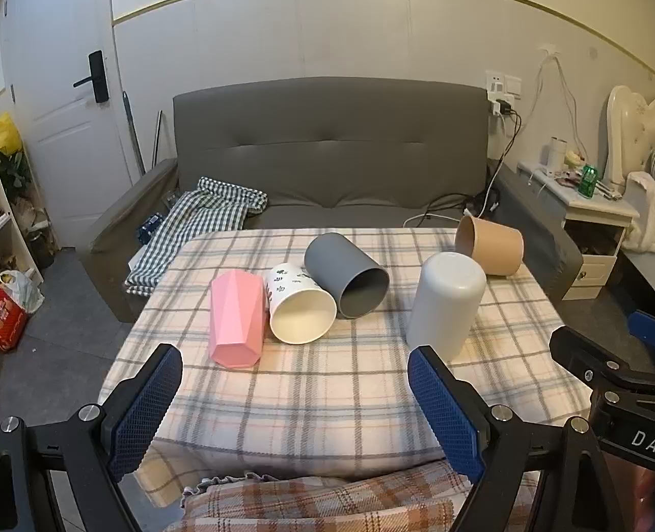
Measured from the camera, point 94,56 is 846 mm away.
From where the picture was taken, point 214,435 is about 244 mm away.
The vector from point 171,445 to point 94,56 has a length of 1520 mm.
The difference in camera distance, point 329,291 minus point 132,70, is -571 mm.
